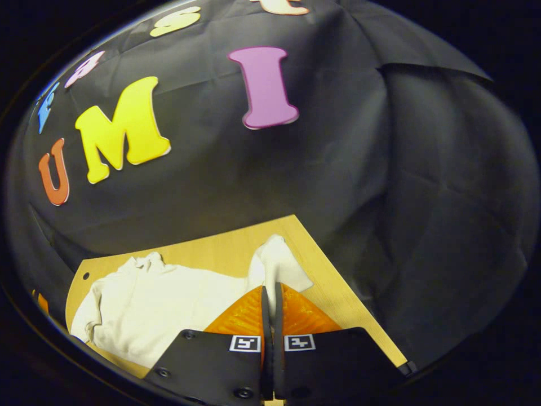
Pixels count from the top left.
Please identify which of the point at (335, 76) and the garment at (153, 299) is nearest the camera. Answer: the garment at (153, 299)
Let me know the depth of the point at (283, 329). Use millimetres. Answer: 72 mm
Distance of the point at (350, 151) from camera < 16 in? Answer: no
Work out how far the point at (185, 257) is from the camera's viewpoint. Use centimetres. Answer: 53.6 cm
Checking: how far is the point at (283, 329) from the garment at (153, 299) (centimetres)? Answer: 50.5 cm
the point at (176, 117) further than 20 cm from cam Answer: yes
